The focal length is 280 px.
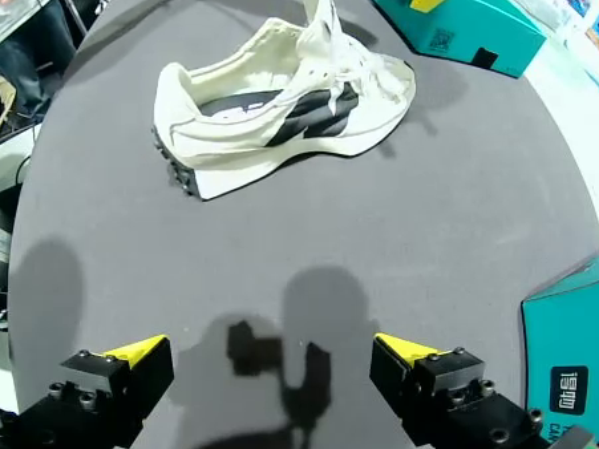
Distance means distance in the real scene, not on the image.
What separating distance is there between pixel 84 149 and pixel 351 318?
0.365 m

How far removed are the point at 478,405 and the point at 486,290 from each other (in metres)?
0.251

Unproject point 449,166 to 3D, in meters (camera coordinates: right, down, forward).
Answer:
(0.180, -0.070, 0.298)

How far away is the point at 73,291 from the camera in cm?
21.3

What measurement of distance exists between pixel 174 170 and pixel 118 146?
0.093 meters

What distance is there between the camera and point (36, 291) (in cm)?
20.5

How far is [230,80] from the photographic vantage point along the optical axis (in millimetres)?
232

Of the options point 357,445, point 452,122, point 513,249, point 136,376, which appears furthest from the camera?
point 452,122

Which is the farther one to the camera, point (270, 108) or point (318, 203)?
point (318, 203)

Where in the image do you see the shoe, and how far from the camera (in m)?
[280,98], 0.202 m

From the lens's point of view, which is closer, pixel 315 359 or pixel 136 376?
pixel 136 376

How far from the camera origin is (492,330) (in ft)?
0.768

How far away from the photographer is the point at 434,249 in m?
0.260

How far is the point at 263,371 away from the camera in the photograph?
210 millimetres

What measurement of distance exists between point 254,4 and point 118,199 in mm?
433

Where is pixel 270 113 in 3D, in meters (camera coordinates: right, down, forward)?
(-0.021, -0.085, 0.203)

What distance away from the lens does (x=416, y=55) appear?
0.377m

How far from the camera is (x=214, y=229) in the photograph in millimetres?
250
